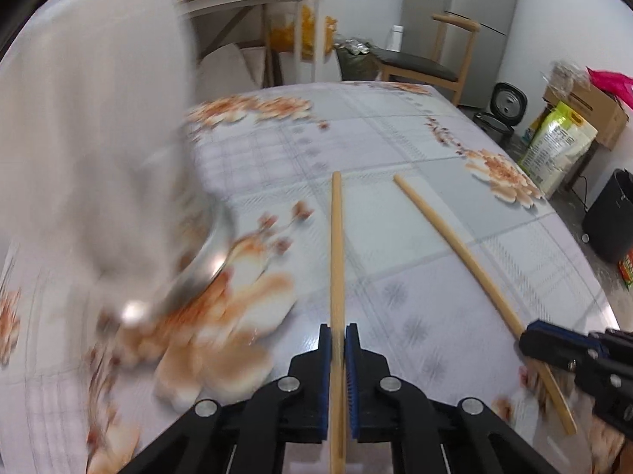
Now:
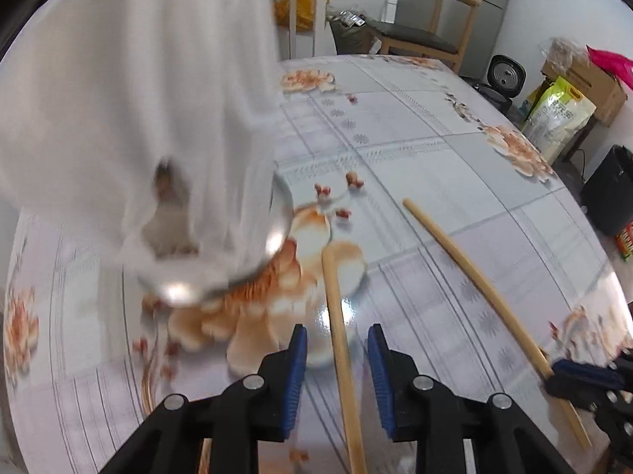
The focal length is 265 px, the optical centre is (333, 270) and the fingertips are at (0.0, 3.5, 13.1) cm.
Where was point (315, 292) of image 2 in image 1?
[239, 323]
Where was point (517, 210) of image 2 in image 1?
[491, 240]
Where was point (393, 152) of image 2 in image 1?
[353, 180]
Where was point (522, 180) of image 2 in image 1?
[501, 206]
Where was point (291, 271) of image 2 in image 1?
[221, 300]
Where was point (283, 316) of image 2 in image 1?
[206, 343]
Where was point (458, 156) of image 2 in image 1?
[428, 183]
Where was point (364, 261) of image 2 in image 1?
[294, 294]
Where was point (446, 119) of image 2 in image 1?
[422, 144]
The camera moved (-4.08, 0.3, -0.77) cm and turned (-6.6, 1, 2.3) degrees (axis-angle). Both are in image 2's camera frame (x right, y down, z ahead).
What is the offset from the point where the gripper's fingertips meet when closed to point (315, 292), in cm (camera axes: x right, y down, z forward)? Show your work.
Same point in image 1: (239, 323)
Lens distortion: small
Without the rotation = (239, 323) rotated by (6.6, -1, -2.3) degrees = (237, 296)
Disparity in x = 237 - 315 = -78 px
Pixels from centre = 237 - 333 = -96 px
Depth = (focal length × move right - pixels from centre × move ahead) / disparity = (265 × (-4.08) - (-96) × (-0.77)) / (-78) = (-1081.2 - 73.92) / (-78) = -1155.12 / (-78) = 14.8 cm
Right of the camera = (x - centre x) × depth / focal length = (315 - 333) × 14.8 / 265 = -1.0 cm
Down from the camera = (y - centre y) × depth / focal length = (292 - 270) × 14.8 / 265 = 1.2 cm
Offset = (right, down, depth) - fingertips = (-1.0, 1.2, 14.8) - (0.0, 3.5, 13.1) = (-1.0, -2.3, 1.7) cm
Would the fingertips close on that exact spot? no
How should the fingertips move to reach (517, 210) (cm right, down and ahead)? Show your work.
Same point in image 1: (491, 240)
Lens distortion: too large to triangulate
Depth by eye ≈ 18.1 cm
Right of the camera ≈ 15.7 cm
Down from the camera ≈ -5.1 cm
Offset = (right, down, depth) - fingertips = (15.7, -5.1, 18.1) - (0.0, 3.5, 13.1) = (15.7, -8.6, 5.0) cm
Would the fingertips close on that exact spot? no
